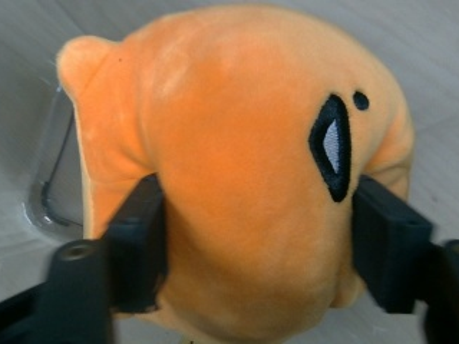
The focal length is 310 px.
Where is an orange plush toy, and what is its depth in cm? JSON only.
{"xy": [240, 102], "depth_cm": 8.0}
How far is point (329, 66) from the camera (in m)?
0.083
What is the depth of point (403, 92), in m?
0.195
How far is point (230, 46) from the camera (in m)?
0.082
